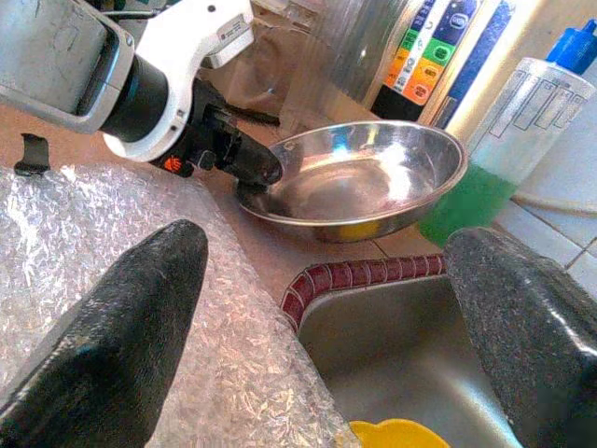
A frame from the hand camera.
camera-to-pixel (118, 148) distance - 22 centimetres.
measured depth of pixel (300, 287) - 23 centimetres.
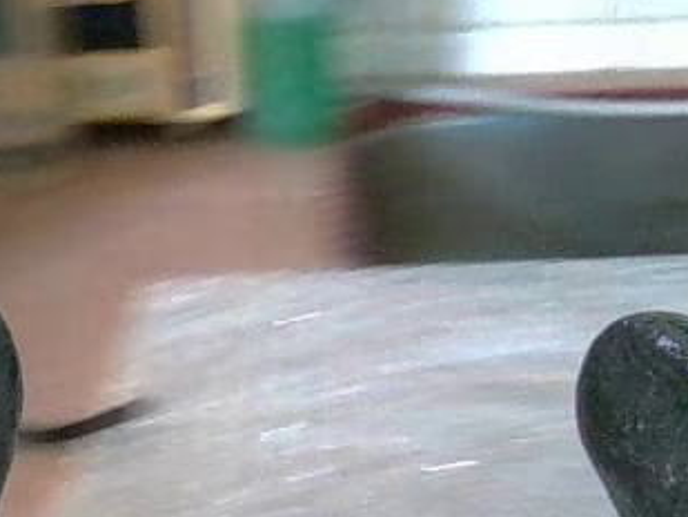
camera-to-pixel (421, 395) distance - 31 centimetres.
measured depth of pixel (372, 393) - 31 centimetres.
